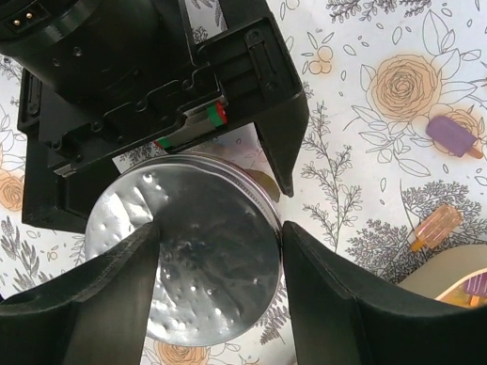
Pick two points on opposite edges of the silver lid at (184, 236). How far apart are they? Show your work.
Real size ≈ 8.3 cm
Endpoints: (130, 168), (254, 323)
Apparent size = √((254 - 130)² + (323 - 168)²) = 198 px
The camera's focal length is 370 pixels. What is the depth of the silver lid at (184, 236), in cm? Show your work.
Depth = focal length · real size / apparent size = 370 · 8.3 / 198 = 15.5 cm
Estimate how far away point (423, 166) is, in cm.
22.6
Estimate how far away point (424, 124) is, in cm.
22.2
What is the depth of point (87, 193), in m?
0.190
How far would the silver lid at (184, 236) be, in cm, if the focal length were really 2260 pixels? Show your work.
Depth = focal length · real size / apparent size = 2260 · 8.3 / 198 = 94.7 cm
